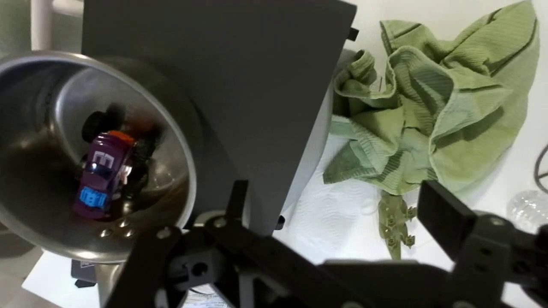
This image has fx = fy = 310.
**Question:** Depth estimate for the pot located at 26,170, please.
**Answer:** Approximately 246 millimeters.

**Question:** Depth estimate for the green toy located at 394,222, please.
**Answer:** Approximately 528 millimeters.

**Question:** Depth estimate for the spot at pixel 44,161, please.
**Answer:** Approximately 256 millimeters.

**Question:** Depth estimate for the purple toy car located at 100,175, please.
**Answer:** Approximately 242 millimeters.

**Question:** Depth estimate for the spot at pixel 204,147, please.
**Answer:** Approximately 284 millimeters.

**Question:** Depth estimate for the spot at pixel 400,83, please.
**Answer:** Approximately 458 millimeters.

